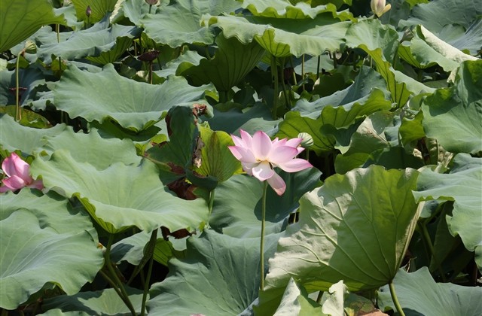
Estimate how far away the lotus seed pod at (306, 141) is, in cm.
486.7
